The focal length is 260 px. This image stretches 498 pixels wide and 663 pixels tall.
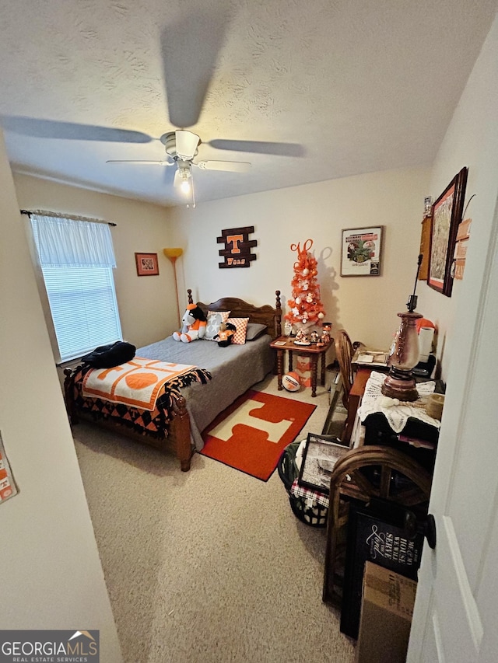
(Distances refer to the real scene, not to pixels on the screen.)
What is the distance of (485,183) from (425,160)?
265 centimetres

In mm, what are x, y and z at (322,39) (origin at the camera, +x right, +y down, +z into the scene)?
(315, -1252, 1096)

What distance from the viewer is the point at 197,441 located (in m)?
2.11

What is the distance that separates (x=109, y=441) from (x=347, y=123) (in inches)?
127

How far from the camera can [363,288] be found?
309 centimetres

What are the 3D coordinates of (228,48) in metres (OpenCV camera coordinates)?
(-0.09, -1.25, 1.13)

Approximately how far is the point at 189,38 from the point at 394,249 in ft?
8.57

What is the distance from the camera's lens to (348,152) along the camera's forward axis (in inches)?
88.2

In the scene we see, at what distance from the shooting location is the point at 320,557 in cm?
140

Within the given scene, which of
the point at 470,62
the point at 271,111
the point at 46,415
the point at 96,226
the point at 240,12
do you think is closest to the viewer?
the point at 46,415

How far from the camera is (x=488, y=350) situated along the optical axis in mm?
469

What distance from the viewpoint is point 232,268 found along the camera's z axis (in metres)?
3.80

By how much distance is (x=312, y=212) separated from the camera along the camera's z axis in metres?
3.16

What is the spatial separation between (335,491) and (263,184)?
318 cm

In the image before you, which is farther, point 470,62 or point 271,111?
point 271,111

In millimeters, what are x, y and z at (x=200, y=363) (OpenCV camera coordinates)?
(-510, 334, 2684)

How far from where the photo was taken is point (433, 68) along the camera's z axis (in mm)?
1272

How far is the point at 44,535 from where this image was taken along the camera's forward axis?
742 mm

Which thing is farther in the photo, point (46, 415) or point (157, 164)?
point (157, 164)

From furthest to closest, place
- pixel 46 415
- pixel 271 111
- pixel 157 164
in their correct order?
pixel 157 164, pixel 271 111, pixel 46 415

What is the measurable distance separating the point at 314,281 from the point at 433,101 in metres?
1.76

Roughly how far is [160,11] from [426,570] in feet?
6.59
